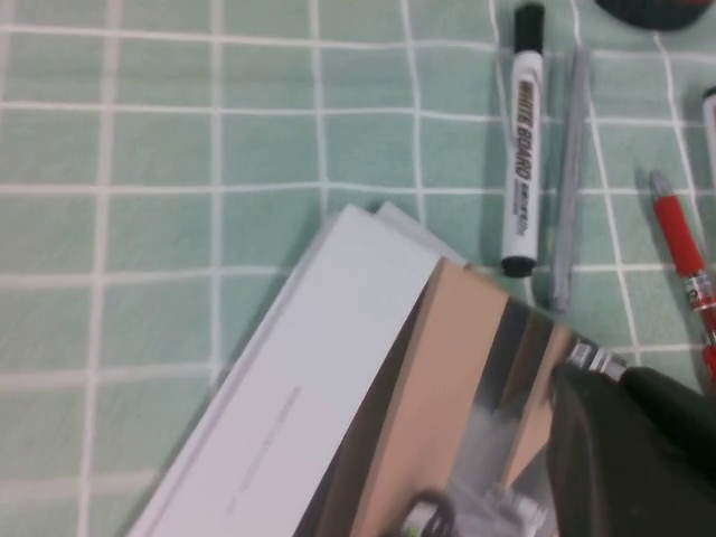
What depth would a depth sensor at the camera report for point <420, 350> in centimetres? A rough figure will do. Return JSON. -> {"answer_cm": 28}
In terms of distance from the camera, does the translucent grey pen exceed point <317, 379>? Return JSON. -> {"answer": true}
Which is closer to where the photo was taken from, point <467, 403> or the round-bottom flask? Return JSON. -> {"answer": null}
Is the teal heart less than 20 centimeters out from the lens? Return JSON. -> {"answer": null}
